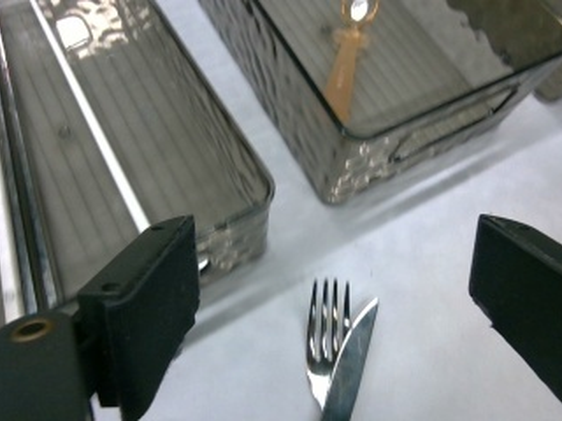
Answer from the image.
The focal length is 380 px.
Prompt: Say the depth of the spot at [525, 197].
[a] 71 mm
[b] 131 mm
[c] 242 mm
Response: c

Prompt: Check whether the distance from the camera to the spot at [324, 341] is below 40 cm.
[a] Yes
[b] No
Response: a

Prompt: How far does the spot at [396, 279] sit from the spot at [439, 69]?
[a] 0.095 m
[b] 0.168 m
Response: b

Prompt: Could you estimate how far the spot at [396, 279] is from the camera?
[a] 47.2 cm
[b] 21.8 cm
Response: b

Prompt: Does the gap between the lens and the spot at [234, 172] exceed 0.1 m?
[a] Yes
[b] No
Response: a

